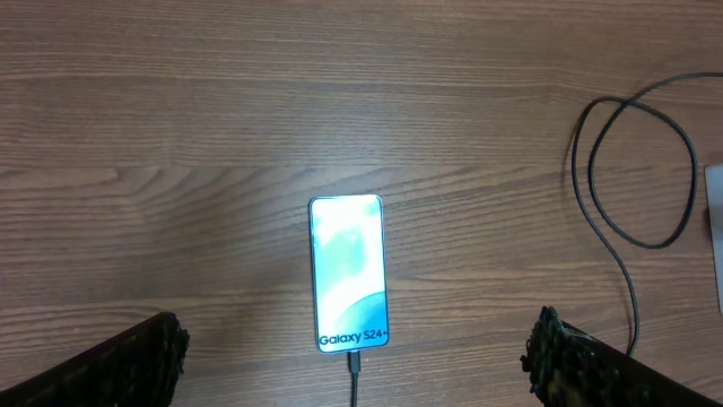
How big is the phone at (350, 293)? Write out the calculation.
Real size ≈ 15.8 cm
Opposite edges: (345, 195), (353, 350)
Size in the image = √((353 - 345)² + (350 - 195)²) = 155 px
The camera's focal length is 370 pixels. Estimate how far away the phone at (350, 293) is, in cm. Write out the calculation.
Distance = focal length × real size / size in the image = 370 × 15.8 / 155 = 37.7 cm
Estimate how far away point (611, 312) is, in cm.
45.8
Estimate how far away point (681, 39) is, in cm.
50.8
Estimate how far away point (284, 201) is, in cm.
37.5
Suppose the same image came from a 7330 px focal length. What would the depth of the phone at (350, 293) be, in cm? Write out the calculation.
Distance = focal length × real size / size in the image = 7330 × 15.8 / 155 = 747.2 cm
